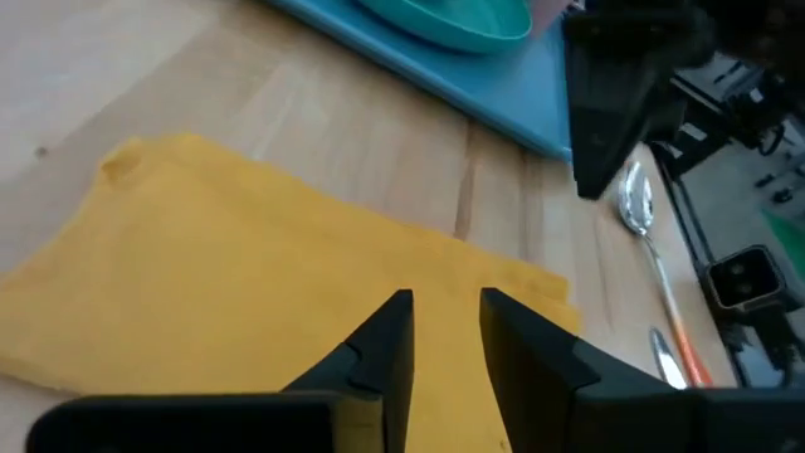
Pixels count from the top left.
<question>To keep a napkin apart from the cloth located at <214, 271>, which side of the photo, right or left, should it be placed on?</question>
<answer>right</answer>
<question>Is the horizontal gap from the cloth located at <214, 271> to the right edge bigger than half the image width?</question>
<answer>yes</answer>
